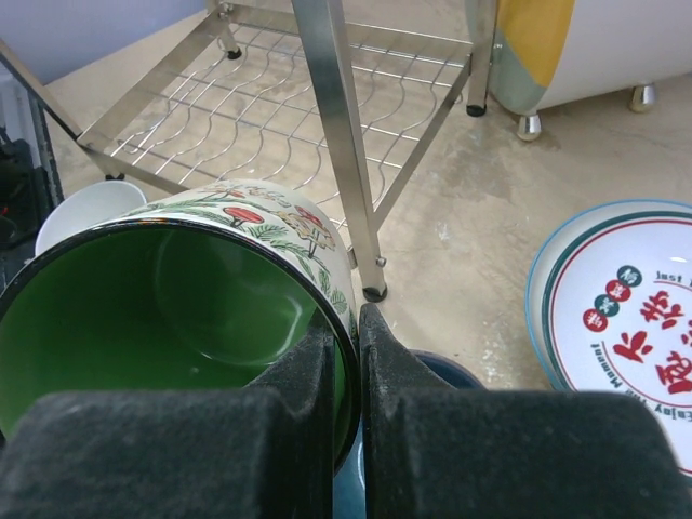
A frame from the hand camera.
> Find the depth of the spot at (199, 176). Give it in cm. No need to be exact.
Estimated at 53 cm.
> Find the depth of the spot at (468, 69). Give it in cm. No need to be exact.
Estimated at 46 cm.
> Find the depth of the spot at (122, 226). Give it in cm. No need to be exact.
Estimated at 11 cm.
> Find the depth of the spot at (467, 340). Give it in cm. No need to be exact.
Estimated at 37 cm.
> Find the depth of the spot at (39, 190). Give it in cm. No need to be exact.
Estimated at 55 cm.
> Find the depth of the spot at (93, 105). Give it in cm. No need to be exact.
Estimated at 64 cm.
